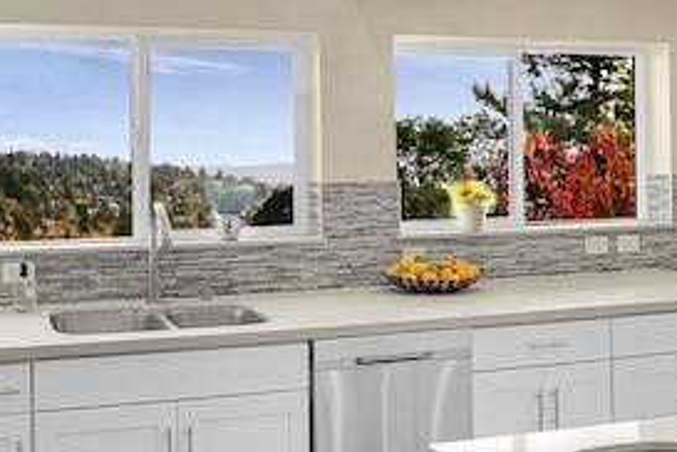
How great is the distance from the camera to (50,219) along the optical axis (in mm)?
3240

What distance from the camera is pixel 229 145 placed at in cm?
349

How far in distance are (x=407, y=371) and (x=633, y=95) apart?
212cm

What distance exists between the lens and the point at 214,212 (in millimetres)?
3454

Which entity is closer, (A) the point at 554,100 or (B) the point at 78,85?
(B) the point at 78,85

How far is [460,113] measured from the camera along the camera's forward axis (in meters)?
3.93

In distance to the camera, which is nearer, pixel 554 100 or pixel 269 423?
pixel 269 423

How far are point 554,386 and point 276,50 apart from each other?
1.68 m

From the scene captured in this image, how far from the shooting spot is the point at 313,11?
345 centimetres

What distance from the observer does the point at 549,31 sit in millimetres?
3898

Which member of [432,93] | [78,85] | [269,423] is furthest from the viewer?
[432,93]

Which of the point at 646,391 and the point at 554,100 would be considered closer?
the point at 646,391

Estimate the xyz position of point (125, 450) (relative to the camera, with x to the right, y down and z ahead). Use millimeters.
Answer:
(-647, 672, 2585)

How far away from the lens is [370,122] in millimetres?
3581

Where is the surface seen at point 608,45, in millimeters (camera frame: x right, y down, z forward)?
(1244, -843, 4079)

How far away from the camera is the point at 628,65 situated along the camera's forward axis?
4253mm

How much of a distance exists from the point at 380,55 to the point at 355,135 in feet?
1.15

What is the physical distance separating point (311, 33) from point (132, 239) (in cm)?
110

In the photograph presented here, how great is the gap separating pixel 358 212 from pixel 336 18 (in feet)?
2.63

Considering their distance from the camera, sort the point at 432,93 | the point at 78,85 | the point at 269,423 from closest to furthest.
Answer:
the point at 269,423 → the point at 78,85 → the point at 432,93

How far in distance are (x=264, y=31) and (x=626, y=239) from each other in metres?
1.95

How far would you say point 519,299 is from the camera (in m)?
3.31

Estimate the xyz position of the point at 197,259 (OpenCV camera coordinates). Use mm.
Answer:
(-555, 127, 3317)
